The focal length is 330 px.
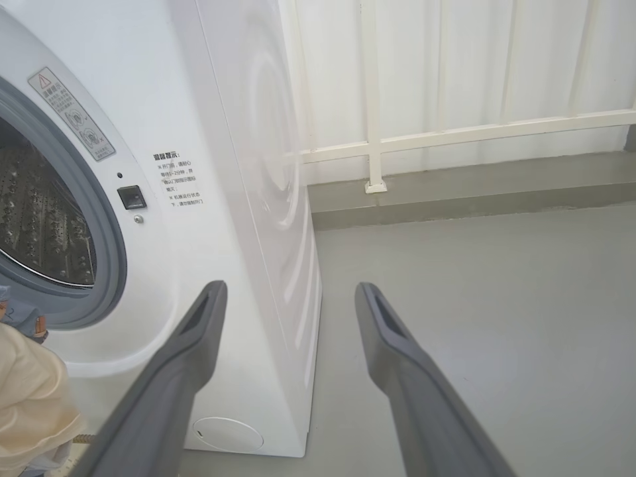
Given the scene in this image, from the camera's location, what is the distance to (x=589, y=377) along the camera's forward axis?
0.582 metres

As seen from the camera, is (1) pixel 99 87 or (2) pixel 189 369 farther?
(1) pixel 99 87

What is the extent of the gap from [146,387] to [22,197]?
0.780m

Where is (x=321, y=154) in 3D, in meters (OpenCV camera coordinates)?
(0.008, -0.304, 1.225)

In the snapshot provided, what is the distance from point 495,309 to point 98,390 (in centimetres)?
78.9

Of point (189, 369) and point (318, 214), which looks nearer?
point (189, 369)

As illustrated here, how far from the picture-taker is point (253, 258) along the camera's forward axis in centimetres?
32.8

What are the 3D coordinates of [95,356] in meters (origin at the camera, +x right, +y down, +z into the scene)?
(-0.317, 0.167, 0.418)

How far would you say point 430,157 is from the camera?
1329 mm

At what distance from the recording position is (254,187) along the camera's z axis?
1.144ft

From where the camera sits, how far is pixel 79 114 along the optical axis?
0.259 meters

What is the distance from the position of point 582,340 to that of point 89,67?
857 mm

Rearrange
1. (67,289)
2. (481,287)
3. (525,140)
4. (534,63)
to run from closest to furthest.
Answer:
1. (67,289)
2. (481,287)
3. (534,63)
4. (525,140)

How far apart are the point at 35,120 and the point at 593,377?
860mm

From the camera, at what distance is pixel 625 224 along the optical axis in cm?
96.8

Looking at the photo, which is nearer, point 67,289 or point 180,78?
point 180,78

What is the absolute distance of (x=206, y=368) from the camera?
83 mm

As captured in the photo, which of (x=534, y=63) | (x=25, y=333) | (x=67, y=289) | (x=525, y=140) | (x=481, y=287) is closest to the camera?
(x=25, y=333)

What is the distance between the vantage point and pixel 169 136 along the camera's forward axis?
0.807 feet

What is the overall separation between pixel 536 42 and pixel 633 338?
84.9 centimetres

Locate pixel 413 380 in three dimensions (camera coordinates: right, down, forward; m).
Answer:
(0.021, 0.032, 0.073)

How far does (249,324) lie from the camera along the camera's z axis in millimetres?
339

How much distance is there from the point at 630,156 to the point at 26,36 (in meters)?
1.581
